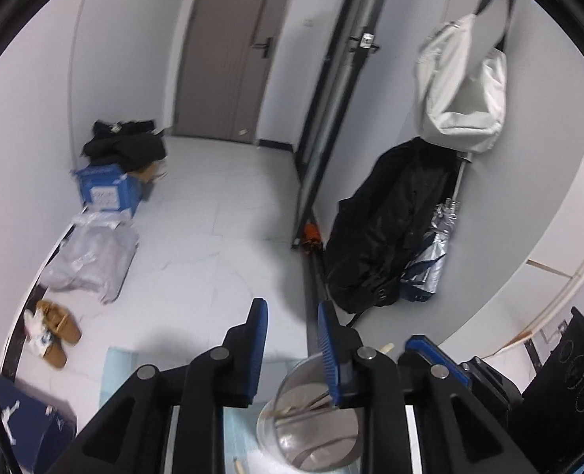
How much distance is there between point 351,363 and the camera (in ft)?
0.25

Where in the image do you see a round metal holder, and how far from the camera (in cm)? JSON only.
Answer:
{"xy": [311, 425], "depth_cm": 18.1}

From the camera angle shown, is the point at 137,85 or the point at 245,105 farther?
the point at 245,105

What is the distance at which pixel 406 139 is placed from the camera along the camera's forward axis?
62.5cm

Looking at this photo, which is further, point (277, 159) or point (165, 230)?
point (277, 159)

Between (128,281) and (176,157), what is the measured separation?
1.24m

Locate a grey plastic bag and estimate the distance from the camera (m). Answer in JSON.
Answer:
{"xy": [90, 255], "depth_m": 0.673}

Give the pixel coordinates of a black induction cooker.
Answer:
[568,378]

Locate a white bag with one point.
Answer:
[461,86]

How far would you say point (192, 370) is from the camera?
0.223 feet

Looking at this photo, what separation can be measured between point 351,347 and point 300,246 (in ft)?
3.60

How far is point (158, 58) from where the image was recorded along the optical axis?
1.35 meters

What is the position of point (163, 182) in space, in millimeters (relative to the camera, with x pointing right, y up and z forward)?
(-828, 360, 1393)

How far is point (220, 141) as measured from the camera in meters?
2.18

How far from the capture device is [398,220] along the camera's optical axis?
43.6 cm

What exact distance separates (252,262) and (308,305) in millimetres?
314

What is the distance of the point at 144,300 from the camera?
0.76 meters

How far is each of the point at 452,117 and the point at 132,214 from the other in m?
1.35

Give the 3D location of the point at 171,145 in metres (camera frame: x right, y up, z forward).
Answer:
(-1.063, 0.824, 1.879)

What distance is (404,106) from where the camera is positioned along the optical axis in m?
0.62

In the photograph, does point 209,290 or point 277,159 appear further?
point 277,159

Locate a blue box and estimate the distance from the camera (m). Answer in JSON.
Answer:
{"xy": [107, 190], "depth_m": 0.918}

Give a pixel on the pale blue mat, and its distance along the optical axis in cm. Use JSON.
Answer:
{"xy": [119, 374], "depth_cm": 23.7}
